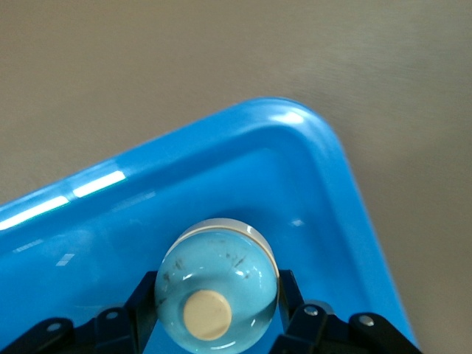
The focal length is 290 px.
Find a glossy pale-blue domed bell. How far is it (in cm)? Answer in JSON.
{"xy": [217, 289], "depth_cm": 11.7}
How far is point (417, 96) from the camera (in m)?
0.161
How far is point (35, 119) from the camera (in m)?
0.167
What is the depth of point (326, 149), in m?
0.131
